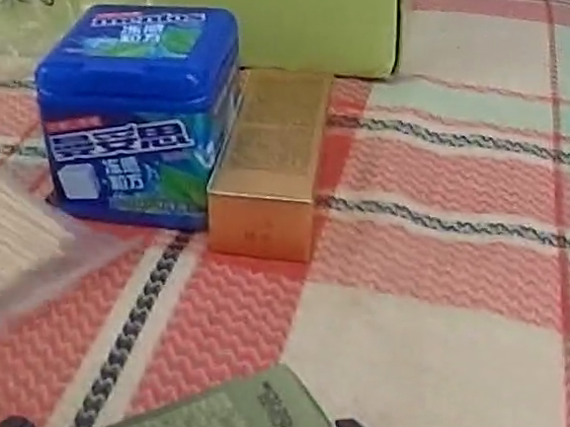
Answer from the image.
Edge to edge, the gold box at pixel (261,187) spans three centimetres.
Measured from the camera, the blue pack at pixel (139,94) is twenty-one centimetres away.
